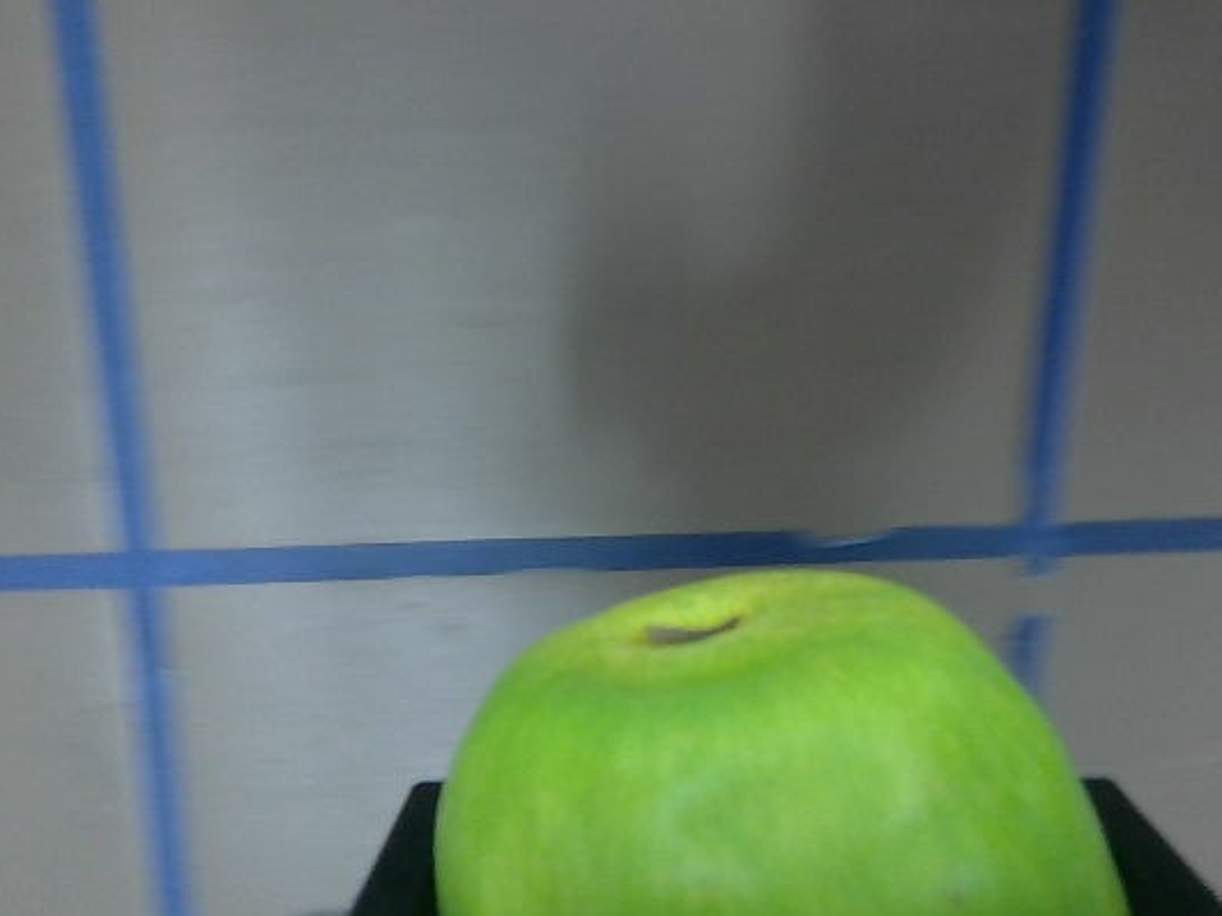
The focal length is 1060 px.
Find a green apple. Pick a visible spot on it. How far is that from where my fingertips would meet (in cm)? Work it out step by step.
Where the fingertips would meet: at (758, 809), depth ≈ 16.0 cm
Green apple: at (749, 774), depth ≈ 15.9 cm
Ahead = object depth − fingertip depth = 15.9 − 16.0 = -0.1 cm
Right of the fingertips ≈ -0.1 cm
Down from the fingertips ≈ -0.6 cm
Straight-line distance = √(ahead² + right² + down²) = √((-0.1)² + (-0.1)² + (-0.6)²) = 0.6 cm
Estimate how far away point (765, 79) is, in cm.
26.3
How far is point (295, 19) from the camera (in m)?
0.25
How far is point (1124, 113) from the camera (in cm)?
27.2
